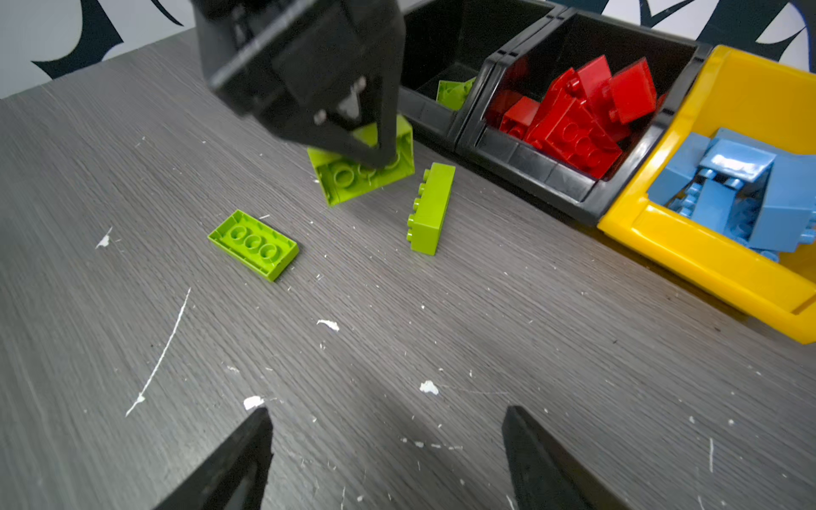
Turn this picture through a half turn: is the yellow bin @ (706, 264) then on the left or right of it?
Answer: left
Placing cropped thumbnails of the side-lying green brick @ (432, 207) and the flat green brick @ (254, 245) side by side in their original left-to-right order, which would be at the left end, the flat green brick @ (254, 245) or the side-lying green brick @ (432, 207)?
Answer: the flat green brick
Which side should I shove the flat green brick @ (254, 245) from, right or left, so it slides out of the frame across the more distant side edge?
Answer: left
